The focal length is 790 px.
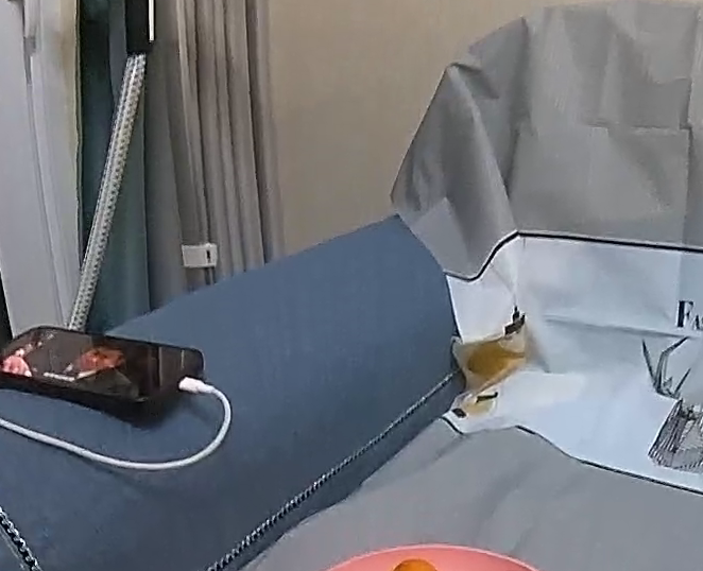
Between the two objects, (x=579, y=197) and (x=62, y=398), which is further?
(x=579, y=197)

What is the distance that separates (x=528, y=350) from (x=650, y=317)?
0.137 m

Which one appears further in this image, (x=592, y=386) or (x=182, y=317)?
(x=592, y=386)

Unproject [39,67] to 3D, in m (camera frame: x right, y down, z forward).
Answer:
(-0.510, -0.367, 1.186)

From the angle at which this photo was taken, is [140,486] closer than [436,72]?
Yes

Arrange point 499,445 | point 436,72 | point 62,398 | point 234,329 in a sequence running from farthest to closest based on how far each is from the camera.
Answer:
point 436,72 → point 499,445 → point 234,329 → point 62,398

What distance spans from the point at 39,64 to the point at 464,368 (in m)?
0.851

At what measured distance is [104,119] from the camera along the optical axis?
108.5 centimetres

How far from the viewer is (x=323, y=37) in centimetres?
122.0

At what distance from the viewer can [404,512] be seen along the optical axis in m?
0.614

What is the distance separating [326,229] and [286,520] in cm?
75.9

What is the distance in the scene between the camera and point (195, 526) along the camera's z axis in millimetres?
508

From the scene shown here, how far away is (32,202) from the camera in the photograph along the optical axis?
4.058ft

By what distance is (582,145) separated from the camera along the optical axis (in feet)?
2.702

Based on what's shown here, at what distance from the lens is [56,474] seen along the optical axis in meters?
0.446

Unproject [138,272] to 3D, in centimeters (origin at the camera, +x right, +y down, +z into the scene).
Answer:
(-29.8, -2.8, 109.0)

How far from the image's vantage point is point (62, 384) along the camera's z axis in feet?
1.664

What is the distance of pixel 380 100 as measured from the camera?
1.183 meters

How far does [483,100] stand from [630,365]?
13.41 inches

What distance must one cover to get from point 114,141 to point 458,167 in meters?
0.418

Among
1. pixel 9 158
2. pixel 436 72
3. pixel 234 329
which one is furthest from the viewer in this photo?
pixel 9 158

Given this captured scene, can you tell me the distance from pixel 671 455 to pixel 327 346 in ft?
1.086

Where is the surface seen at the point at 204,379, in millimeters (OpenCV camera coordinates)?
(-104, 62, 553)
